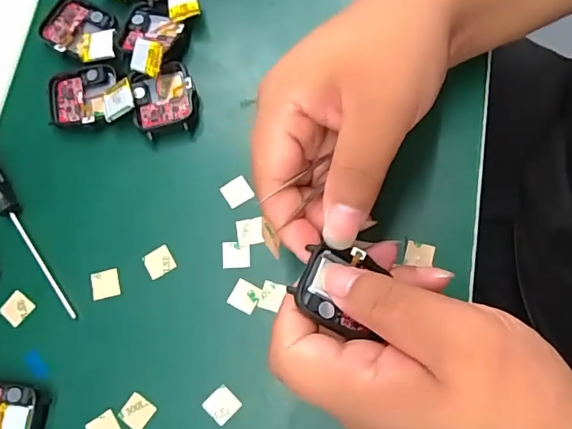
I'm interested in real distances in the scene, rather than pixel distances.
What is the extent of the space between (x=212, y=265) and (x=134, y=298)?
47mm

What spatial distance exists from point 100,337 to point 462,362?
0.196 m

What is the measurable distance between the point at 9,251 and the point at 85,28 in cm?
14.7

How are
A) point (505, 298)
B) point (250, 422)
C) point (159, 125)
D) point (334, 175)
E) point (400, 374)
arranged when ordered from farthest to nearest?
1. point (505, 298)
2. point (159, 125)
3. point (250, 422)
4. point (334, 175)
5. point (400, 374)

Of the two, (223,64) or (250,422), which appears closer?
(250,422)

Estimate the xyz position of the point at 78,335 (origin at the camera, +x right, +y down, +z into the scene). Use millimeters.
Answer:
(-114, 67, 268)

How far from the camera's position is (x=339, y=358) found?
0.182 m

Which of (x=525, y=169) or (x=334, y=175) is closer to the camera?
(x=334, y=175)

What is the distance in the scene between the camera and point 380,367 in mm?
177

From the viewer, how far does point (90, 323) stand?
0.884 ft

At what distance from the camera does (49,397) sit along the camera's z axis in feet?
0.845

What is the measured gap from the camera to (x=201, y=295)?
268 mm

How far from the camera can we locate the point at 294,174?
0.706ft

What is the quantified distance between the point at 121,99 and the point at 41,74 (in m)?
0.065

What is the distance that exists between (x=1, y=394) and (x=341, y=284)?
0.195 metres

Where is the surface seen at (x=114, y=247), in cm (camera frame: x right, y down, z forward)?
(-9.8, 2.0, 28.0)

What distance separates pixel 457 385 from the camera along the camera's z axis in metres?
0.161

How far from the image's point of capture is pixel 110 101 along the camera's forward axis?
28.6 cm

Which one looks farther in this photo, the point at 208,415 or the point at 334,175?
the point at 208,415

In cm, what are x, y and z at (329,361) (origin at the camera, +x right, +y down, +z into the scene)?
(1.7, 5.8, 18.2)

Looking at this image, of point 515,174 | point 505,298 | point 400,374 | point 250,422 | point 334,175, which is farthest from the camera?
point 515,174

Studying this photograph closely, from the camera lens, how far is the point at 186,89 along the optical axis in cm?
29.3

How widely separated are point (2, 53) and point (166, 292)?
19.6 cm
